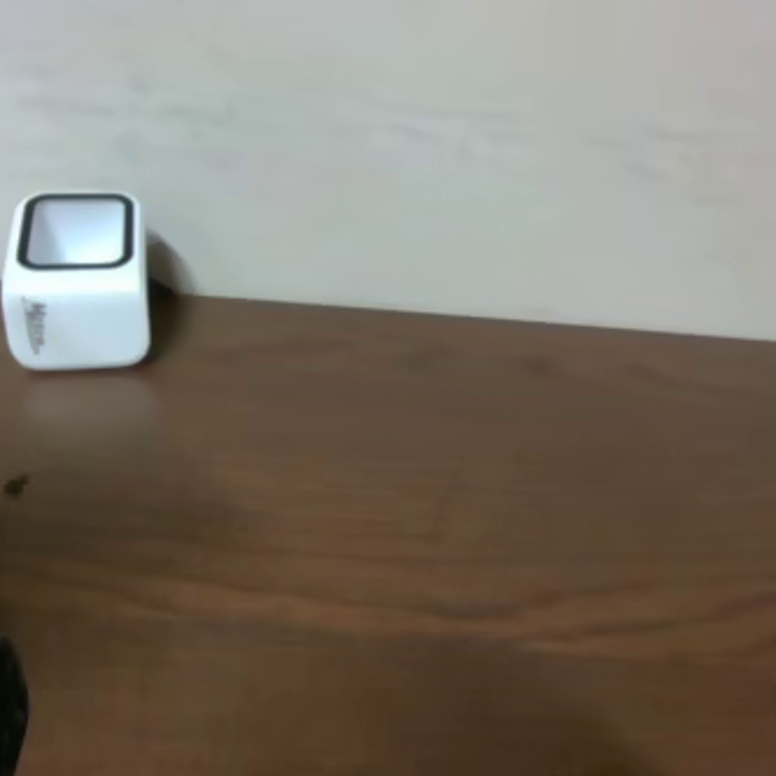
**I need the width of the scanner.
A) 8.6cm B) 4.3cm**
A

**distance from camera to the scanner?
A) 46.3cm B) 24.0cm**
A

